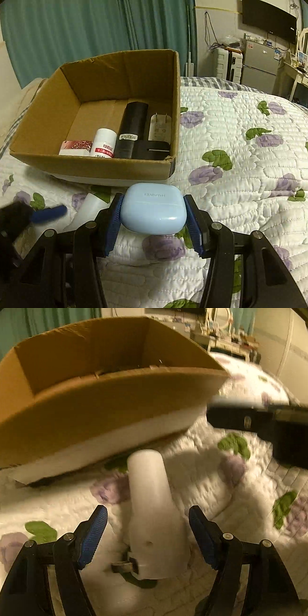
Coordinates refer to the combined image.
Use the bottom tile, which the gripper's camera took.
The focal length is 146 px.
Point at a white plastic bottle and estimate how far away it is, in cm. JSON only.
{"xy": [153, 514], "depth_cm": 8.9}
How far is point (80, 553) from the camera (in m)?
0.062
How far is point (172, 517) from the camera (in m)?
0.091
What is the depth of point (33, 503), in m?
0.108
